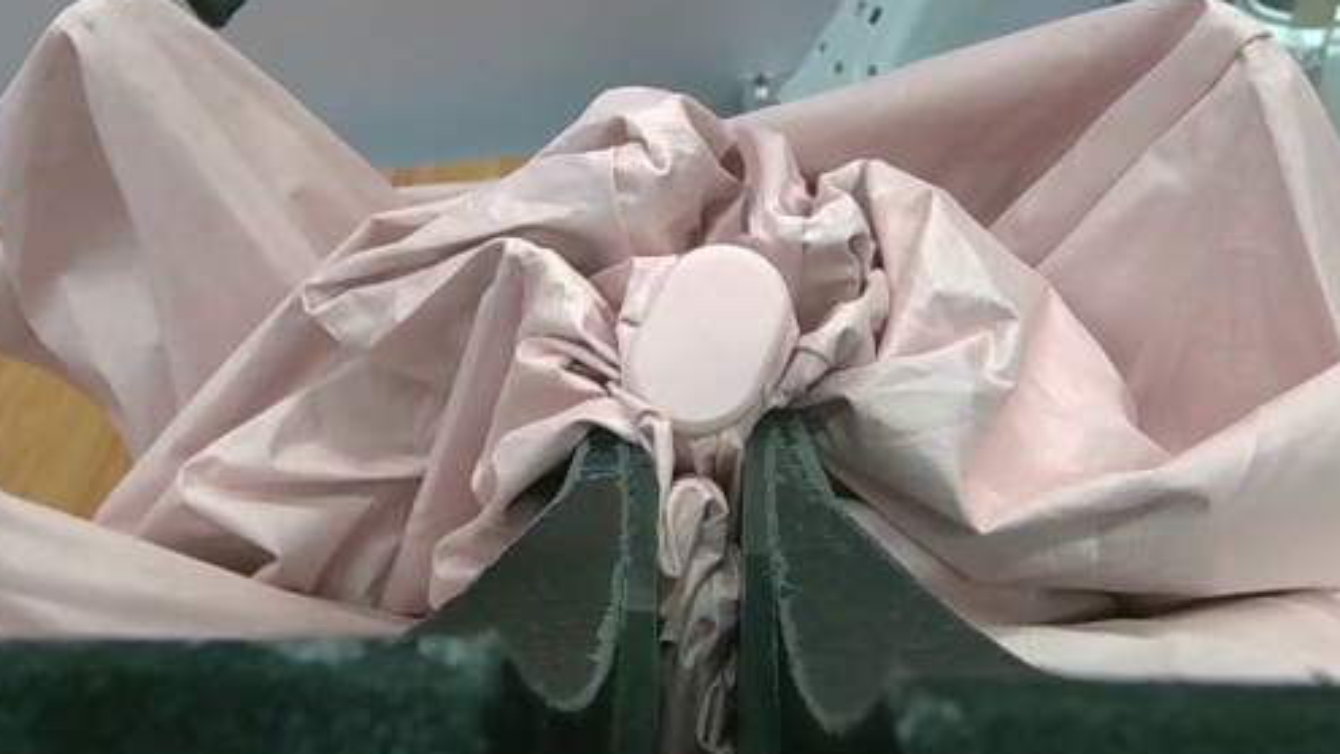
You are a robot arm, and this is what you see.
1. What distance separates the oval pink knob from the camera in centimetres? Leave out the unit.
12.6
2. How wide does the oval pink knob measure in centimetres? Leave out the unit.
1.6
